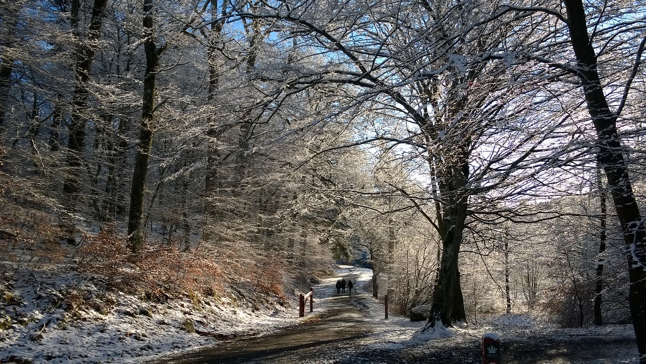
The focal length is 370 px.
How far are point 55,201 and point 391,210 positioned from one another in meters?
8.46

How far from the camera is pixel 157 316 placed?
30.0 ft

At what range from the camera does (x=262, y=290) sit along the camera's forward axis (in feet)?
56.8

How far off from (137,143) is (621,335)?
13.9 metres

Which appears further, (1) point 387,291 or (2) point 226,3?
(1) point 387,291

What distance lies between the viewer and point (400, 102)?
344 inches

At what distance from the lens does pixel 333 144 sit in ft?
32.9

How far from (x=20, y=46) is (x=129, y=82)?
207 inches

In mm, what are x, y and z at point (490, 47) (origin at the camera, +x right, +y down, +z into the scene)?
(2864, -2295, 6344)

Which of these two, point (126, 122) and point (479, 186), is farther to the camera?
point (126, 122)

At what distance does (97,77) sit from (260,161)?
7379 mm

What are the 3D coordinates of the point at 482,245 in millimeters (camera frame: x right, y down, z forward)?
(6663, 2650, 15555)

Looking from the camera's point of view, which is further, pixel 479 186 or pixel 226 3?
pixel 226 3

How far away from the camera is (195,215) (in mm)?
15375

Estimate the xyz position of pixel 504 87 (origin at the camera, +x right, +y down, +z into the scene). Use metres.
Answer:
(2.48, -1.28, 5.07)

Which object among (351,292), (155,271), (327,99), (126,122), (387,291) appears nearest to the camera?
(327,99)

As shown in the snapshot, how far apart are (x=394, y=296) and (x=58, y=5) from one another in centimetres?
2188

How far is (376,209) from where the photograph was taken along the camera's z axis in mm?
10445

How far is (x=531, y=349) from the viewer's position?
22.6ft

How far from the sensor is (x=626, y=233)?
4391 mm

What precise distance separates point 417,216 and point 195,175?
36.9 ft

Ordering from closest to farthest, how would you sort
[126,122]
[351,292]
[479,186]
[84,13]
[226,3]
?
[479,186], [226,3], [84,13], [126,122], [351,292]

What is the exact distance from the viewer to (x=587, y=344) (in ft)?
23.8
